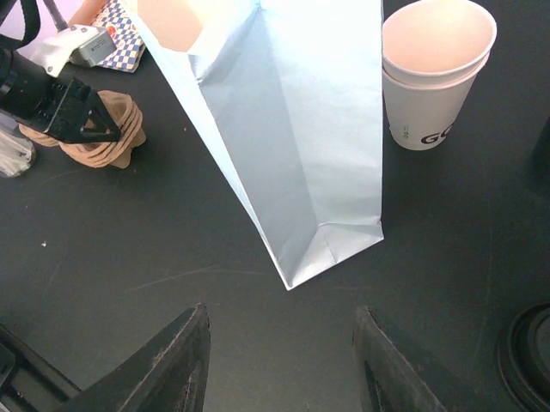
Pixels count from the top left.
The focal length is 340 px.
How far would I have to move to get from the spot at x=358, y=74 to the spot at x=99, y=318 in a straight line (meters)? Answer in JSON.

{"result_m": 0.394}

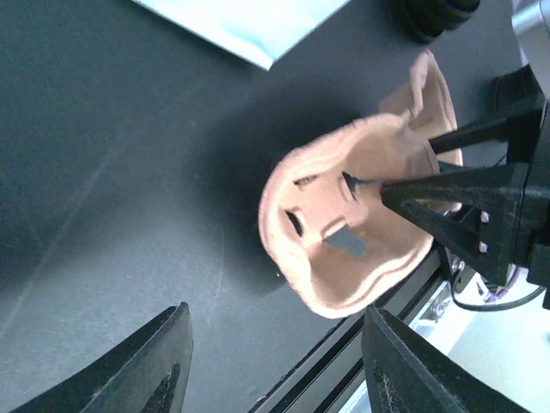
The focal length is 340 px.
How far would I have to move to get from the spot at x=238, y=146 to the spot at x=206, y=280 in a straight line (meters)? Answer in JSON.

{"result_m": 0.082}

